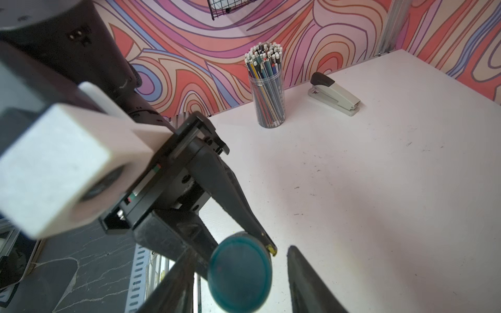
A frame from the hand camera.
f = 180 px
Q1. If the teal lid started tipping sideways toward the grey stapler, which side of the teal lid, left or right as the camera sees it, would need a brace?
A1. right

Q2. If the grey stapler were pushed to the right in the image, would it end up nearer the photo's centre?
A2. no

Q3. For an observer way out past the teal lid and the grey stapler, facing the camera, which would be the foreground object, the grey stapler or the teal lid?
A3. the grey stapler

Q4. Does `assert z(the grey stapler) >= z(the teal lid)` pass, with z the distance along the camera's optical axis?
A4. yes

